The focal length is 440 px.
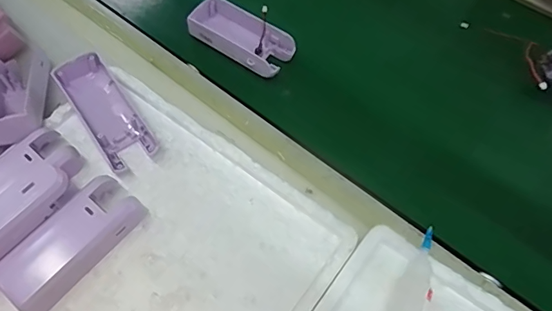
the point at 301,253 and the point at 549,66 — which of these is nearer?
the point at 301,253

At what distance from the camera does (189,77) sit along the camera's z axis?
1.459 feet

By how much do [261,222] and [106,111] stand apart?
0.553 feet

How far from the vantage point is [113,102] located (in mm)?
384

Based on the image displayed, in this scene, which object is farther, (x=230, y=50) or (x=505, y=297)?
(x=230, y=50)

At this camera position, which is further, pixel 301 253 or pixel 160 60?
pixel 160 60

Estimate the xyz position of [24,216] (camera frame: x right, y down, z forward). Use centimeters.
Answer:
(-17.7, 4.3, 29.8)

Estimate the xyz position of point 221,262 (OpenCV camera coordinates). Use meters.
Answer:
(-0.041, 0.081, 0.330)

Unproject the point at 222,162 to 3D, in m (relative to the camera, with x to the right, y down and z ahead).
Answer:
(-0.045, 0.006, 0.369)

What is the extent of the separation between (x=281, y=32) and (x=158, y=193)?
205mm

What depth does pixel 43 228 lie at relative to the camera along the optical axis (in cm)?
31.2

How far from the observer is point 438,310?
318 mm

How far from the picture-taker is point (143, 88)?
1.291 ft

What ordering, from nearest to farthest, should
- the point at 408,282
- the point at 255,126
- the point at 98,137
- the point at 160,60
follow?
the point at 408,282, the point at 98,137, the point at 255,126, the point at 160,60

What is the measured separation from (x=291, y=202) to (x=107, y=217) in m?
0.140

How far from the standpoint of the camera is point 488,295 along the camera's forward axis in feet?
1.047

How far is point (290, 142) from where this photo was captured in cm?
40.6

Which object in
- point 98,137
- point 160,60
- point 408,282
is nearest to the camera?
point 408,282

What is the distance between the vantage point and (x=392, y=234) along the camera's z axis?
33.5 centimetres

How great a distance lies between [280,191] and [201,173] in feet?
0.222

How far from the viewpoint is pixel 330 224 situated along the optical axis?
0.343 meters

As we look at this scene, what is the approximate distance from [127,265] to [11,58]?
0.822 feet

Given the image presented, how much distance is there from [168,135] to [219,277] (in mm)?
132
